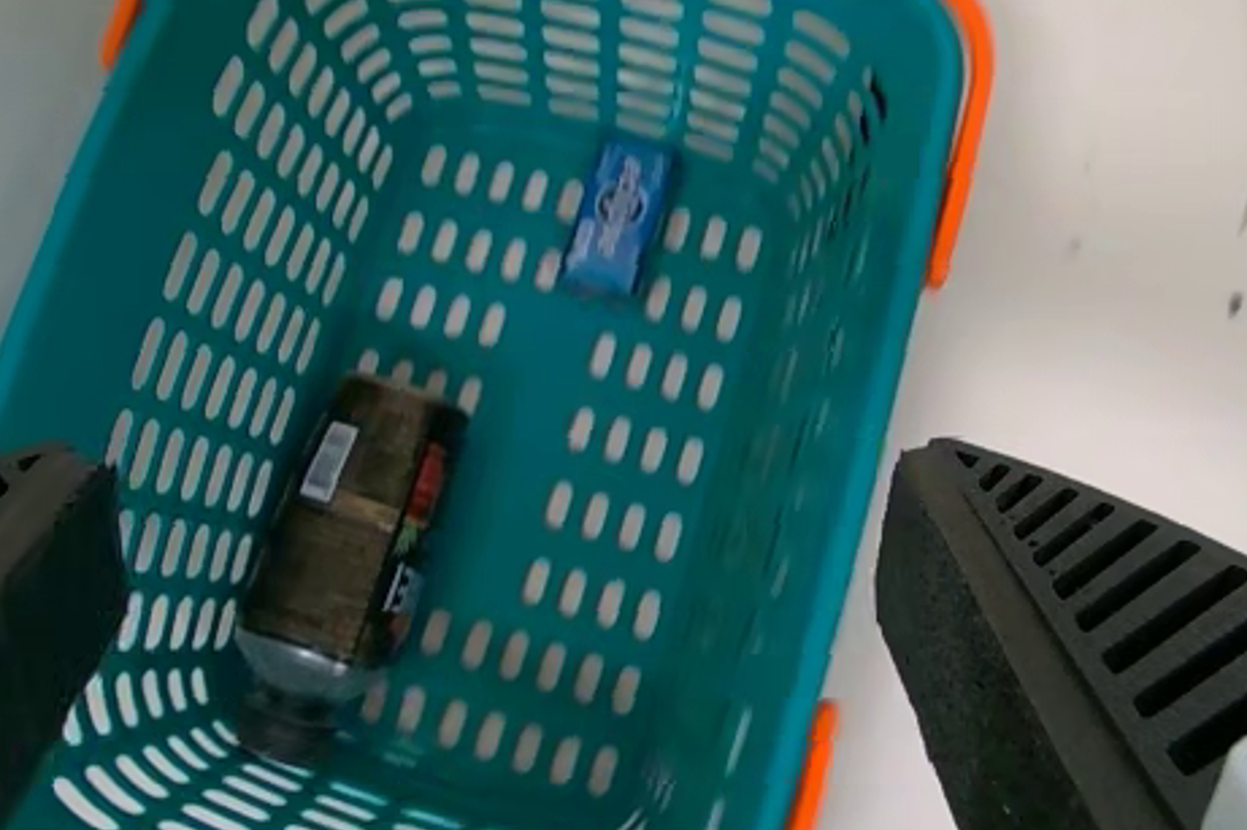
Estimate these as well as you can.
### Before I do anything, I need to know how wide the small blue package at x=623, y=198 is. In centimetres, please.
About 4.0 centimetres across.

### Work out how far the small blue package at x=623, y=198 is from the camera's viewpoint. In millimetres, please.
It's about 501 millimetres away.

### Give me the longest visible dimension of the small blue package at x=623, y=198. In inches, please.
3.0 inches or so.

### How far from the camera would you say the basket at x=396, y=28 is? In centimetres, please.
Somewhere near 45.9 centimetres.

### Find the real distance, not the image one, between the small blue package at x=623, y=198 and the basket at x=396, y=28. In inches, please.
Around 5.1 inches, point to point.

